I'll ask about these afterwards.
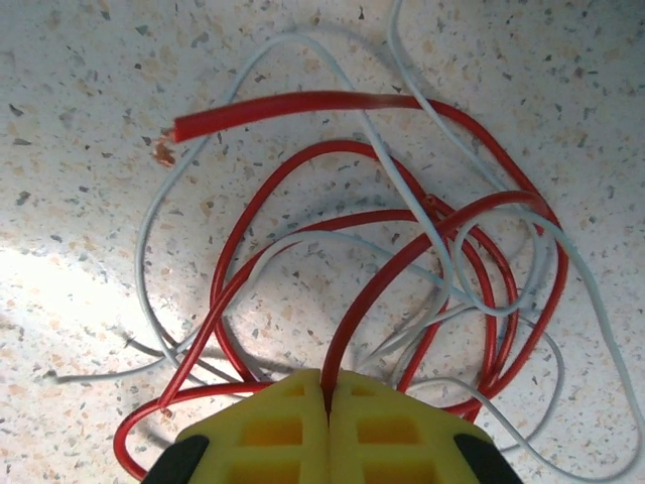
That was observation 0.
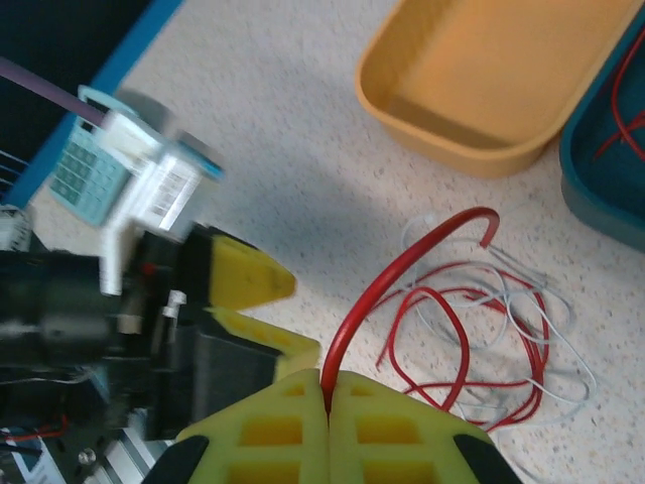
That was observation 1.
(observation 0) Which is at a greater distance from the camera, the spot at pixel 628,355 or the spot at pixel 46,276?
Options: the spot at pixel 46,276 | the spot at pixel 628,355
the spot at pixel 628,355
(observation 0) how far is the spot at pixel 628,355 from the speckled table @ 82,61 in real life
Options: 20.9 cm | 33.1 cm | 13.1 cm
20.9 cm
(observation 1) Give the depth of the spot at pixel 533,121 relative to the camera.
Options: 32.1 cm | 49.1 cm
32.1 cm
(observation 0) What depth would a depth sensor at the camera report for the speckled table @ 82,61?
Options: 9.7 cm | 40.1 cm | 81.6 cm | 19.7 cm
9.7 cm
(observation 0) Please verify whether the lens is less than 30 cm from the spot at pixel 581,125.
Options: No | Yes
Yes
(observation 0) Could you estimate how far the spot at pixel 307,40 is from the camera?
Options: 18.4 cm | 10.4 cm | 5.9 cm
10.4 cm
